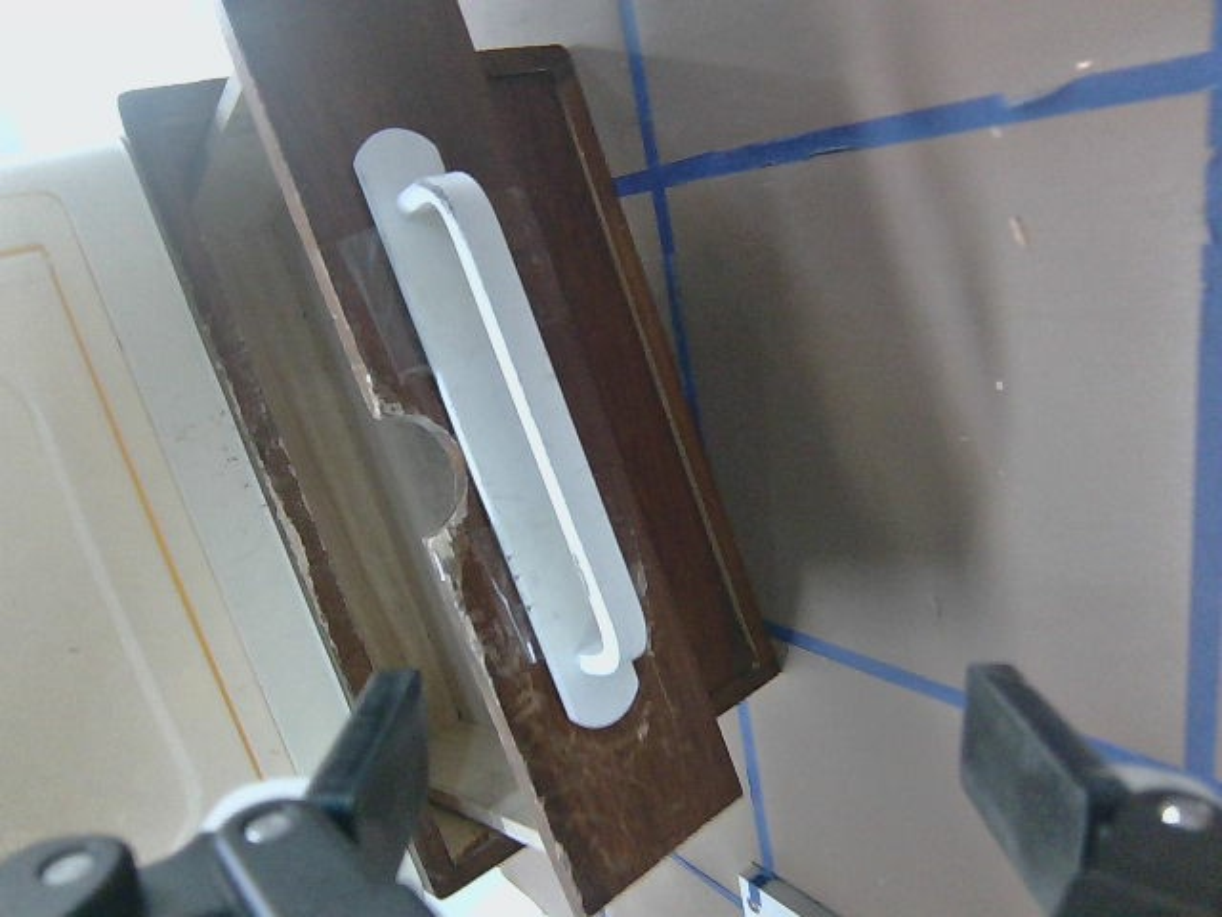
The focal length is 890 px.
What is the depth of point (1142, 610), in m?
0.30
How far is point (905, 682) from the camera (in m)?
0.41
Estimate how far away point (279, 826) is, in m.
0.10
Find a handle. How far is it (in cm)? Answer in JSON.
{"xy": [506, 442], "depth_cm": 29.0}
